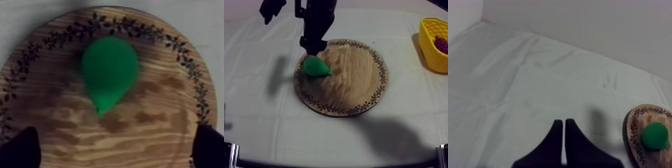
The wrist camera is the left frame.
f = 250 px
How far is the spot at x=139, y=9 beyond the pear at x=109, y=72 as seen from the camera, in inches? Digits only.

1.9

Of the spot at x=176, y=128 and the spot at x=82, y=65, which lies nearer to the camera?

spot at x=82, y=65

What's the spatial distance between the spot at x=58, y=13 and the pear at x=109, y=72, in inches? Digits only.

3.9

